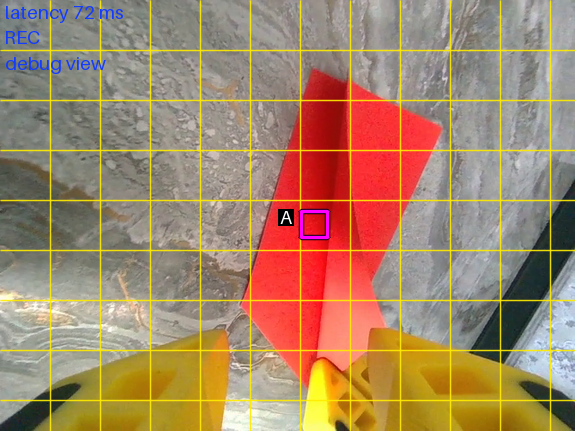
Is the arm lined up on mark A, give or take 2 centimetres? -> yep
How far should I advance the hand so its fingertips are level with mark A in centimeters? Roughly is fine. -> 8 centimetres
